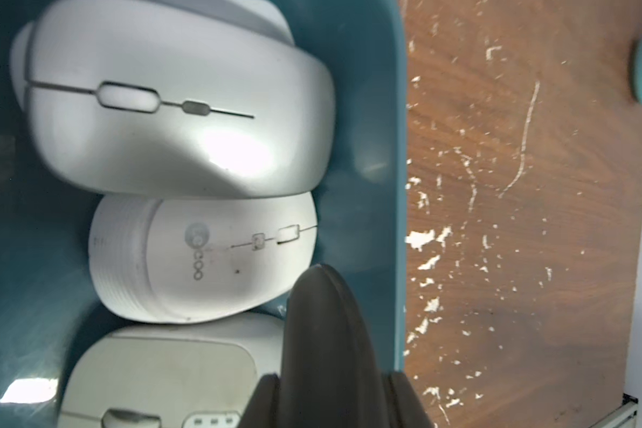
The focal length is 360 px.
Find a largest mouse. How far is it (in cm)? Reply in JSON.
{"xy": [171, 103], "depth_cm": 11.3}
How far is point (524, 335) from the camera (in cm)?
36.3
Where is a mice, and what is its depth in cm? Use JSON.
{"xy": [194, 254], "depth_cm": 13.2}
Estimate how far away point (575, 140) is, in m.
0.410
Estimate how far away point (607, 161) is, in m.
0.471
